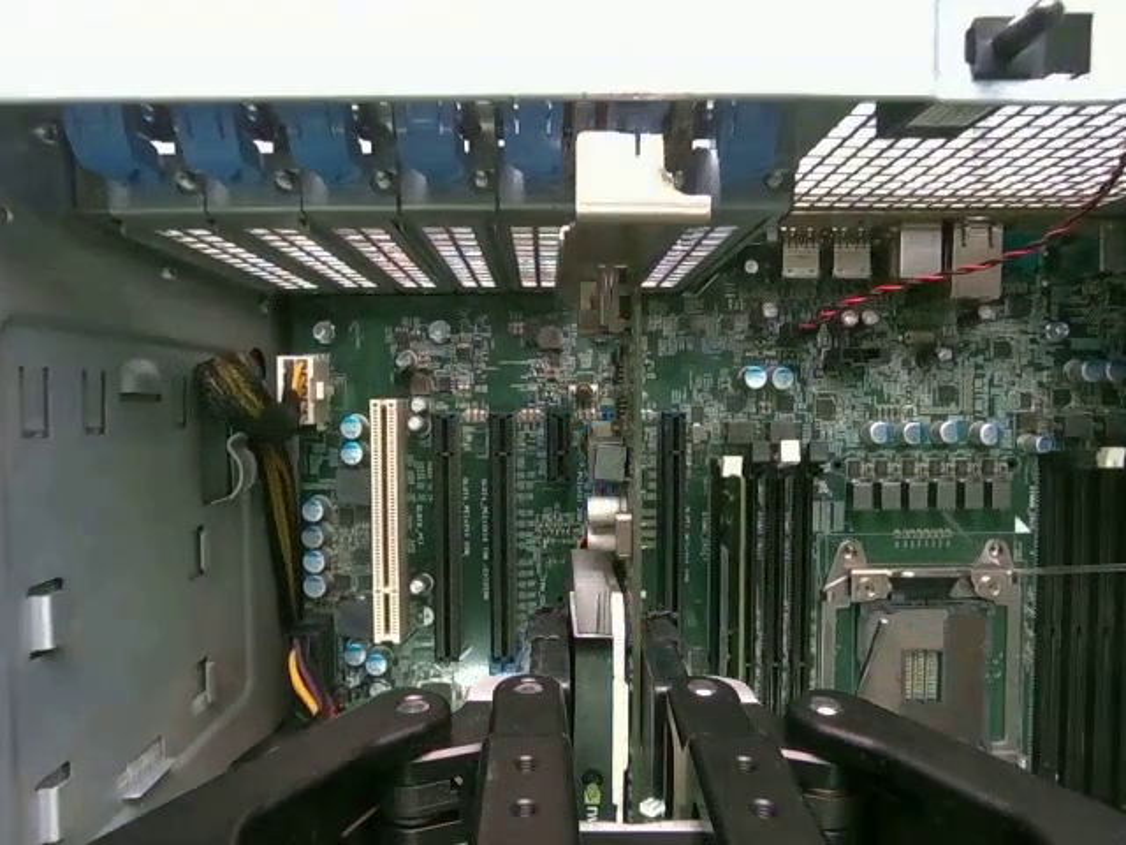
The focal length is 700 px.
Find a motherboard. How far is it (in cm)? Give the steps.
Location: (811, 479)
Edges: (303, 504), (1074, 504)
Size in the image = 1074 - 303 = 771 px
True size ≈ 28.1 cm
Depth = focal length · true size / size in the image = 700 · 28.1 / 771 = 25.5 cm
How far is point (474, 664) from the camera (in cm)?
25.1
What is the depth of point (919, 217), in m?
0.217
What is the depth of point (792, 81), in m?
0.102
